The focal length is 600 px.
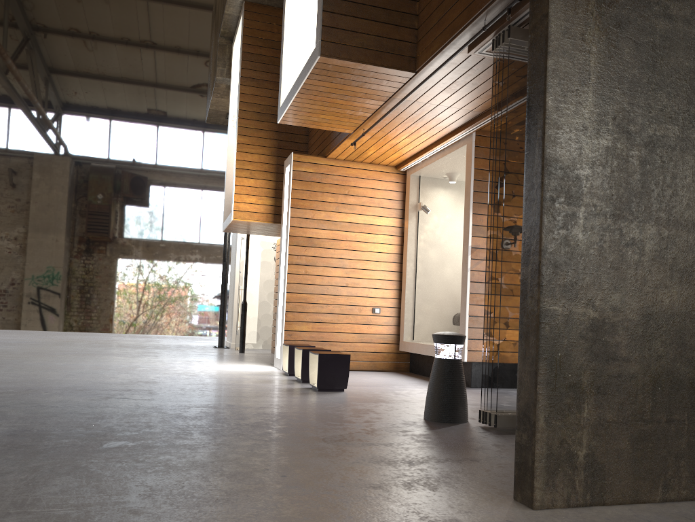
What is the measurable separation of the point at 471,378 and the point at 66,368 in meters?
4.93

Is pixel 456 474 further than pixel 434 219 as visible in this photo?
No

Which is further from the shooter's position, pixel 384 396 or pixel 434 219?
pixel 434 219

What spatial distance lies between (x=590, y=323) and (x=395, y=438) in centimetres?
171

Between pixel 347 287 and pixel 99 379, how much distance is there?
12.1 feet

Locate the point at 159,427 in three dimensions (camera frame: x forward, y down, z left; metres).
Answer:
(3.93, 0.89, 1.23)

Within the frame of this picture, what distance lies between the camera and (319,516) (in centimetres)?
232

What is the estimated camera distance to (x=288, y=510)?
2368mm

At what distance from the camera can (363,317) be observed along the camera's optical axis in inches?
346

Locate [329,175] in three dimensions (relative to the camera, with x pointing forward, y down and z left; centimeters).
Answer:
(870, -167, 26)

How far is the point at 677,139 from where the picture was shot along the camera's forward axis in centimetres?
280

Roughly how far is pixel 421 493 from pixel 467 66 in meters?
4.04

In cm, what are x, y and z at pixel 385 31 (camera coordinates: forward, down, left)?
(552, -238, -35)

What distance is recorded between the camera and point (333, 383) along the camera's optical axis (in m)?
6.21

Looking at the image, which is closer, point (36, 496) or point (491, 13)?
point (36, 496)

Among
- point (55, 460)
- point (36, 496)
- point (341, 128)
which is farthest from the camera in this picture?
point (341, 128)

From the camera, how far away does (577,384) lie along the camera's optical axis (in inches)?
102

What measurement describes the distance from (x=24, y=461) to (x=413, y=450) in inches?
81.3

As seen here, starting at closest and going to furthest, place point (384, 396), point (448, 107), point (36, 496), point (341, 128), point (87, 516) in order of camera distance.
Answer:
point (87, 516) → point (36, 496) → point (384, 396) → point (448, 107) → point (341, 128)

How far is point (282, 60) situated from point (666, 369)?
19.0 ft

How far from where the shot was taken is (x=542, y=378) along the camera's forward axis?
2.55 meters

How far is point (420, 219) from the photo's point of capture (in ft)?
29.2

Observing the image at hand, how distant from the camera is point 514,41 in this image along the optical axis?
14.7 feet
